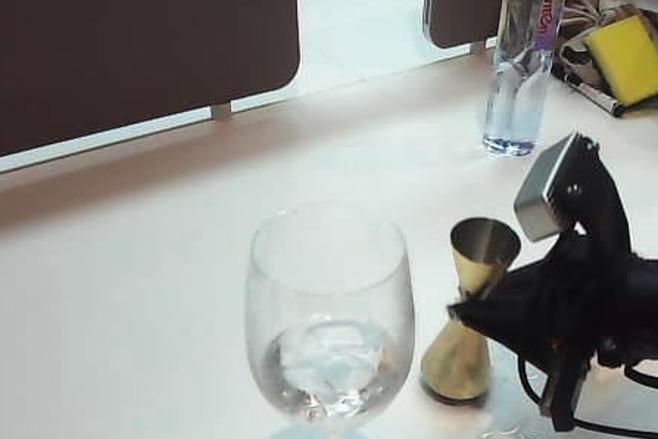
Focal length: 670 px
> Give your best guess for how wide the sponge at (623, 49) is. Measure in millimeters.
In reality, the sponge at (623, 49) is 74 mm wide.
> Roughly how far is the shiny gold hourglass jigger at (485, 243) from the sponge at (623, 49) in the actual scene in millimeters?
The distance of the shiny gold hourglass jigger at (485, 243) from the sponge at (623, 49) is about 551 mm.
> Nearer to camera: the sponge at (623, 49), or the shiny gold hourglass jigger at (485, 243)?
Of the two, the sponge at (623, 49) and the shiny gold hourglass jigger at (485, 243), the one nearest the camera is the shiny gold hourglass jigger.
